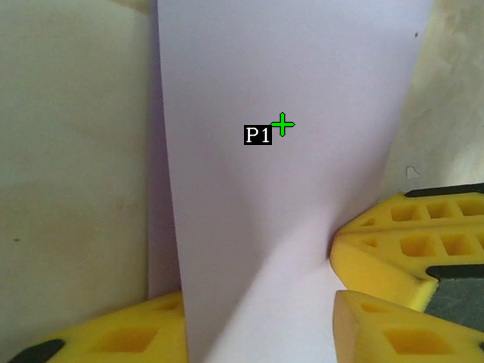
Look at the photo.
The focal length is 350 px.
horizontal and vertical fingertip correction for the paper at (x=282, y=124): 3 mm right, then 43 mm up.
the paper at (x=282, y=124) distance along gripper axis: 26 mm.
